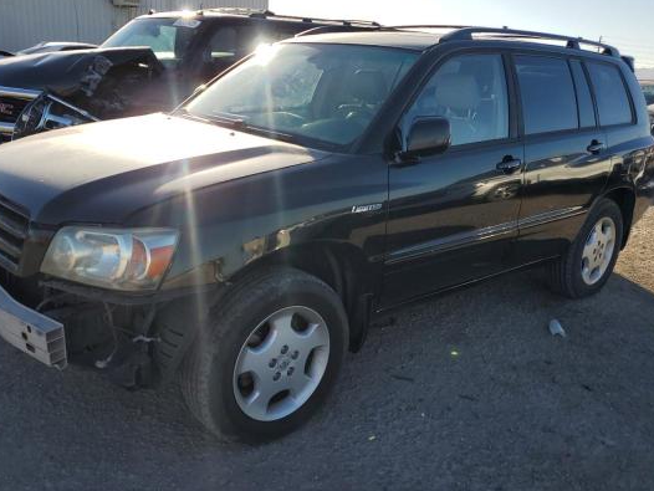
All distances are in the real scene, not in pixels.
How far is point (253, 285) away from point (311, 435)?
84 cm

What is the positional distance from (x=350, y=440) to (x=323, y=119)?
5.42 feet

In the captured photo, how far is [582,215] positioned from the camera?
4584 millimetres

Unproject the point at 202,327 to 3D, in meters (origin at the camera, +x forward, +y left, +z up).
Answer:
(2.54, 0.50, -0.33)

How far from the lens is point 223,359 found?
2.60 m

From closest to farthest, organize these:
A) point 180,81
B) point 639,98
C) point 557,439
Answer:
point 557,439, point 639,98, point 180,81

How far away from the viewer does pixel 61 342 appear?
241cm

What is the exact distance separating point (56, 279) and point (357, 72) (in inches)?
79.2

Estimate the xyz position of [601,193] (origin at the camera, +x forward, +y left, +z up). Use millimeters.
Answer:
(4675, -2015, 384)

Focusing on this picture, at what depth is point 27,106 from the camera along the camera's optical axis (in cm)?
544

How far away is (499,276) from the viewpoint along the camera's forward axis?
4107 millimetres

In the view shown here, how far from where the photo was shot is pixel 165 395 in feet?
10.5

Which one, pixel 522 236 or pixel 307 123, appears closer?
pixel 307 123

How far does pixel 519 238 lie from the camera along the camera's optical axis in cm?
404

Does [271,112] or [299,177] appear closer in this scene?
[299,177]

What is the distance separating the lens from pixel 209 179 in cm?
266

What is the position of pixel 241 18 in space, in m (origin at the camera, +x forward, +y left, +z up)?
(7.27, 0.98, 2.62)

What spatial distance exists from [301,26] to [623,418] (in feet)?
19.2

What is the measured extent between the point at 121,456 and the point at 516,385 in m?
2.15

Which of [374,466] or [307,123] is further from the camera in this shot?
[307,123]

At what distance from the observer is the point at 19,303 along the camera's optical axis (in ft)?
8.40

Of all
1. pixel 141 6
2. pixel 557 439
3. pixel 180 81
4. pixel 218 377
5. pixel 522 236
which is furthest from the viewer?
pixel 141 6

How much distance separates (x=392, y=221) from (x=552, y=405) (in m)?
1.35
